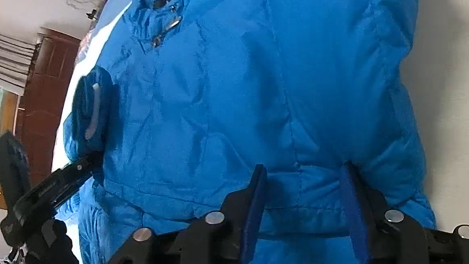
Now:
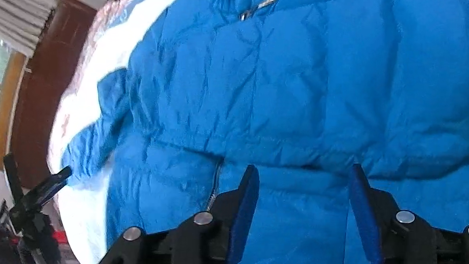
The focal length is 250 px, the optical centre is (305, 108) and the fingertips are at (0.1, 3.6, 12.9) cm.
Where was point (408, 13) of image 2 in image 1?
out of view
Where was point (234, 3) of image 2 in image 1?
[148, 29]
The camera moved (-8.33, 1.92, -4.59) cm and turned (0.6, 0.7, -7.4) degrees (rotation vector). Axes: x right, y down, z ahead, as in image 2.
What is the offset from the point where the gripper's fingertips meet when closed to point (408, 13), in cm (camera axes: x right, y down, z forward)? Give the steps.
In image 1: out of view, so can't triangulate
Estimated depth ≈ 17.8 cm
Right of the camera ≈ 8.3 cm
Down from the camera ≈ -7.6 cm
Offset = (right, down, depth) − fingertips = (8.3, -7.6, 17.8) − (0.1, 3.6, 12.9) = (8.2, -11.2, 4.9) cm
Between the fingers? no
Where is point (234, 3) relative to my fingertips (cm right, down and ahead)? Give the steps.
In image 1: (148, 29)
Lens distortion: too large to triangulate
Estimated depth ≈ 28.5 cm
Right of the camera ≈ -8.9 cm
Down from the camera ≈ -13.2 cm
Offset = (right, down, depth) − fingertips = (-8.9, -13.2, 28.5) − (0.1, 3.6, 12.9) = (-9.0, -16.8, 15.6) cm
Between the fingers? no
